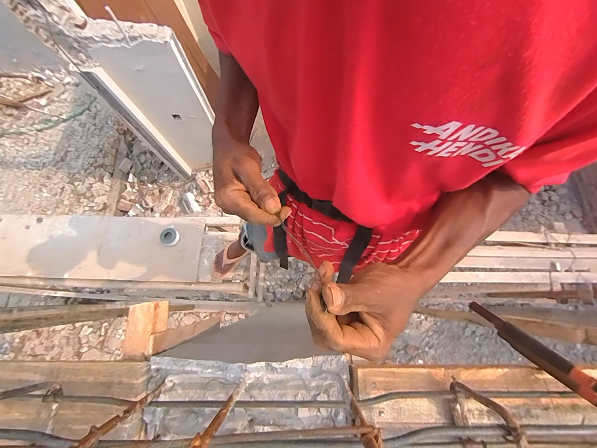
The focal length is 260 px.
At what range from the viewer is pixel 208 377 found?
1.118 ft

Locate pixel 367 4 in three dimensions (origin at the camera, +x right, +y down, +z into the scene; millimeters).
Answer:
(40, -126, 147)

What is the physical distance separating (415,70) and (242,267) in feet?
3.941

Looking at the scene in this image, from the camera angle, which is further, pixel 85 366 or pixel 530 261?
pixel 530 261

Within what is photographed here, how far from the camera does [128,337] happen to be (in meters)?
0.365

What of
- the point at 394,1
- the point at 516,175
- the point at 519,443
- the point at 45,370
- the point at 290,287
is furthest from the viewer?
the point at 290,287

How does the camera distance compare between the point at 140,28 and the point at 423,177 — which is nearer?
the point at 423,177

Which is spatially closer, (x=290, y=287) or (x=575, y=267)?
(x=575, y=267)

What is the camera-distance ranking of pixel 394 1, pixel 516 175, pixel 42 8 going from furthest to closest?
pixel 42 8
pixel 516 175
pixel 394 1

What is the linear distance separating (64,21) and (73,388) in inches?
75.33

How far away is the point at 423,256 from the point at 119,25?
191.0 cm

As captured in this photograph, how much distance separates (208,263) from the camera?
126.0 centimetres

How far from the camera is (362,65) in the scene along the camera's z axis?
0.566 ft

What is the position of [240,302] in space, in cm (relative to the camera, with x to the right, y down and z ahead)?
(-59.2, 80.2, 260.9)

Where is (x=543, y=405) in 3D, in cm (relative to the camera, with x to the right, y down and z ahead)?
(28.7, 21.3, 29.9)

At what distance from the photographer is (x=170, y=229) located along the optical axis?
1.268 m

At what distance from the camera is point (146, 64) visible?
5.227ft

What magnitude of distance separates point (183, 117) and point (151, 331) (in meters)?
2.096

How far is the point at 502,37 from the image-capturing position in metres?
0.140

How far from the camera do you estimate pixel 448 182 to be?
0.887ft

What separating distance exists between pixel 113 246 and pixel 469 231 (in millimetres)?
1472

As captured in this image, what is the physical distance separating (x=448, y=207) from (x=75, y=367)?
51.5 centimetres

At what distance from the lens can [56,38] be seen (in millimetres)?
1366
